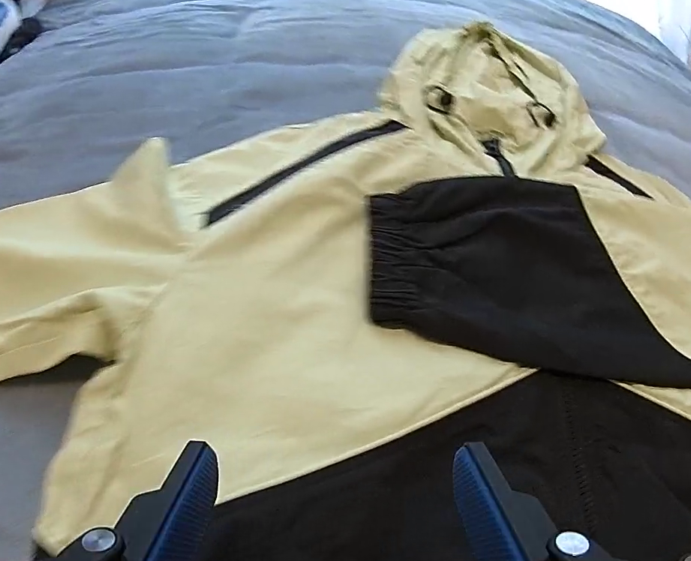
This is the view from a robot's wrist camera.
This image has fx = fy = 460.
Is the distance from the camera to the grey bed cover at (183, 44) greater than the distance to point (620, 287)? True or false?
True.
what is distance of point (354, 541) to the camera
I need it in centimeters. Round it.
18 centimetres.
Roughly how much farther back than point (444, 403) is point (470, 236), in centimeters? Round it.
9 centimetres.
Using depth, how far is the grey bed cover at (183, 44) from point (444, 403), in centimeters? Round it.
62 centimetres.
